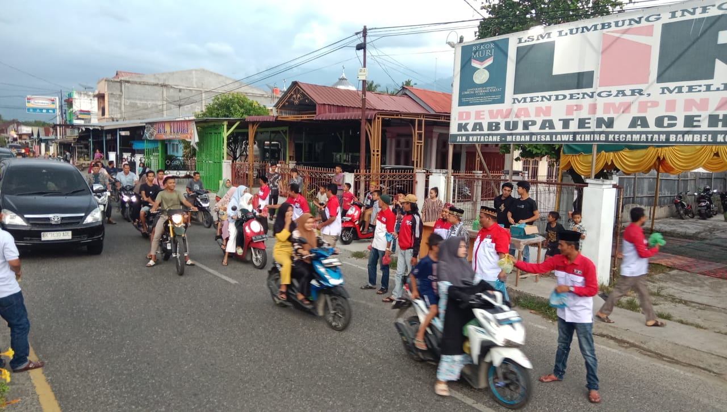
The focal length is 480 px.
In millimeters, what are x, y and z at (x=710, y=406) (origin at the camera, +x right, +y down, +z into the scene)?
(3249, 1876, 4465)

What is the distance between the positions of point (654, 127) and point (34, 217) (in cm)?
1114

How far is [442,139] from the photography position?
2214 cm

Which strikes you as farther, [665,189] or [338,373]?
[665,189]

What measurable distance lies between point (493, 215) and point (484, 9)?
866 inches

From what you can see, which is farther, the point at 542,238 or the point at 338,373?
the point at 542,238

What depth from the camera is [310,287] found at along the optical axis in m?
6.28

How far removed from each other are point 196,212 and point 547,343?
1142cm

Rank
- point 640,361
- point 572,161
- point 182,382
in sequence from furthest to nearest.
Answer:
point 572,161 > point 640,361 > point 182,382

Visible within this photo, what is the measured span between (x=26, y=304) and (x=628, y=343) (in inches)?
315

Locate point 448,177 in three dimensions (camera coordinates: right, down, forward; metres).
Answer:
(2.03, -0.69, 11.41)

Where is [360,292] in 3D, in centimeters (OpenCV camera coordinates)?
(-4, 142, 785)

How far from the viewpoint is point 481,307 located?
4242 mm

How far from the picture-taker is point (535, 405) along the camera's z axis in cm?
428

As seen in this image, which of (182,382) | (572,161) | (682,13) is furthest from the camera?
(572,161)

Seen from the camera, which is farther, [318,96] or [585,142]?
[318,96]

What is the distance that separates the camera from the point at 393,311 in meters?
6.83

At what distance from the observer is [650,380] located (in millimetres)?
4973

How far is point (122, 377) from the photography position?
4.55 metres

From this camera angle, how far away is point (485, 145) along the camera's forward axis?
74.6ft

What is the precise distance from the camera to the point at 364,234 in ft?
41.2

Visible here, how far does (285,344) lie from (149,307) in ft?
7.64

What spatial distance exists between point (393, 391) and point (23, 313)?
359 centimetres
